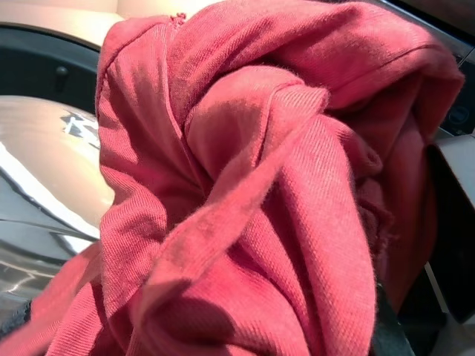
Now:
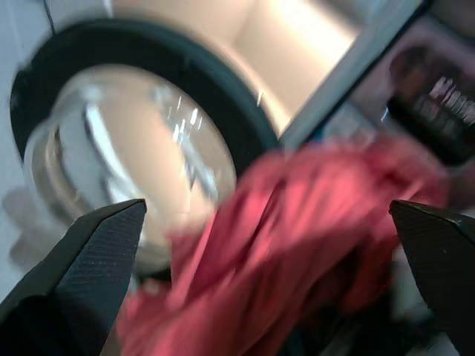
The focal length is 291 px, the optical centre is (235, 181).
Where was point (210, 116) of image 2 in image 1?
hidden
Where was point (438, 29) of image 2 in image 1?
out of view
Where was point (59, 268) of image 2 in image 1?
on the gripper
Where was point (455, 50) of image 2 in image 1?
out of view
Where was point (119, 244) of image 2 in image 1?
on the gripper
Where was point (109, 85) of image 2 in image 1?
out of view
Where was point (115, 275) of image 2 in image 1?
on the gripper
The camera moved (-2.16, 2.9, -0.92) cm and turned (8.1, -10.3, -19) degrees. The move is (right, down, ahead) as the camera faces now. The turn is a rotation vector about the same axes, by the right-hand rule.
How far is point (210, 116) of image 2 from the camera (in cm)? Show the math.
Same point in image 1: hidden, so can't triangulate
Depth ~ 32.9 cm
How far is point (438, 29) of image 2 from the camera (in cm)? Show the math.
Same point in image 1: out of view, so can't triangulate
Depth ~ 27.5 cm
